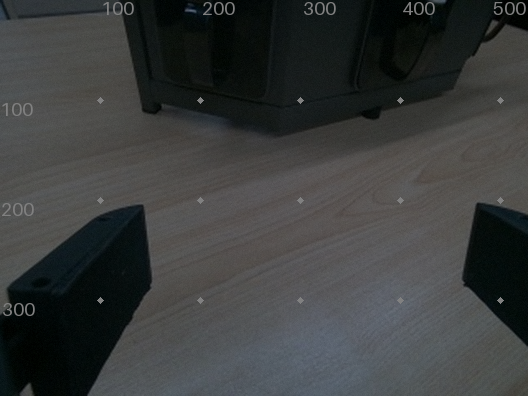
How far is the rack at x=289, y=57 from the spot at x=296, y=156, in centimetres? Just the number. 7.7
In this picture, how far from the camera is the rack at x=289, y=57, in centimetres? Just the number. 25.9
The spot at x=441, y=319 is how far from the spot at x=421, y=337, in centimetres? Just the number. 1.8
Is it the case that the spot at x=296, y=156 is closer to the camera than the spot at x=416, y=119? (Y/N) Y
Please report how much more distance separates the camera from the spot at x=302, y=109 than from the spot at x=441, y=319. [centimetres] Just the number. 11.2
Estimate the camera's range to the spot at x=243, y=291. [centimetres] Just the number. 19.3
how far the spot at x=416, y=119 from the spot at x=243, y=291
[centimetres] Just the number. 26.8
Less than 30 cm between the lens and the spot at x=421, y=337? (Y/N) Y
